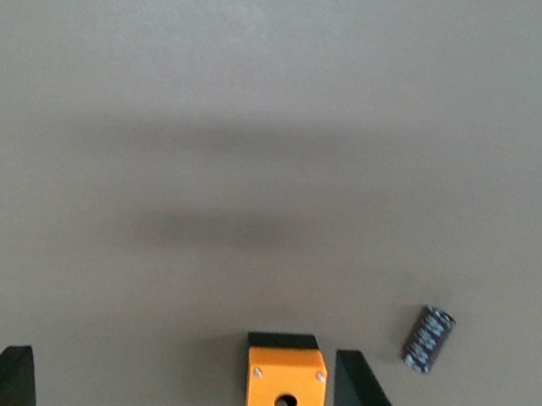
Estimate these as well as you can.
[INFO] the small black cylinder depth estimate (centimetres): 51.1
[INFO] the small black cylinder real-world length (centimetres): 6.6
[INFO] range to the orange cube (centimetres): 48.4
